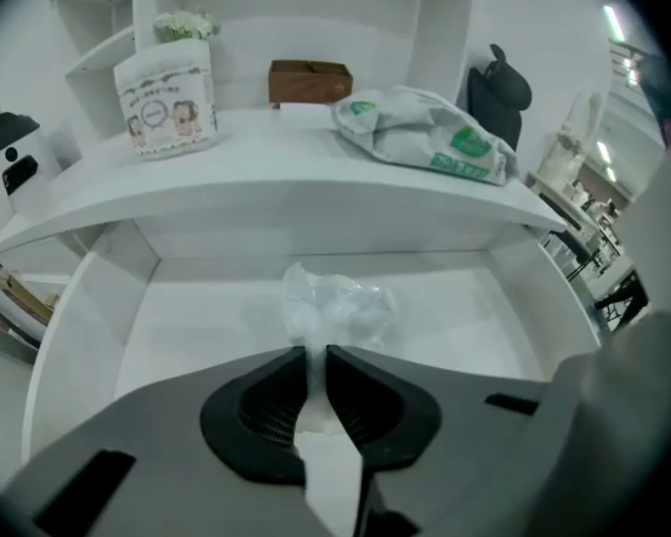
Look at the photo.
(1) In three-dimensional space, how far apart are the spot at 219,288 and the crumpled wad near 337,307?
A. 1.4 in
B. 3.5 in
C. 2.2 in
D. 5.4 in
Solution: D
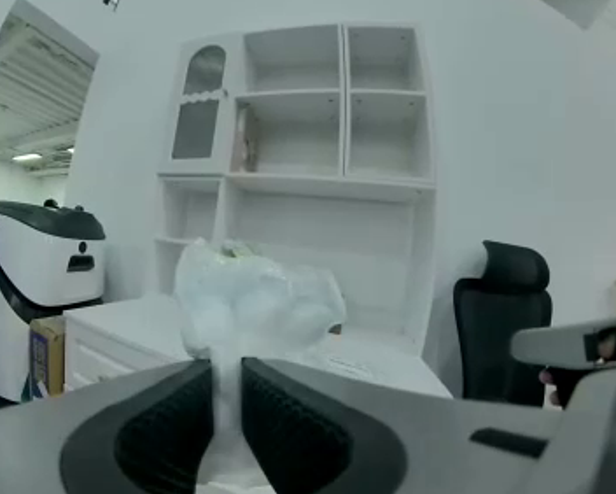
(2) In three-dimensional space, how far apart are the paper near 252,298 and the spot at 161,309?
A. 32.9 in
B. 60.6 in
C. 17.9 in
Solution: A
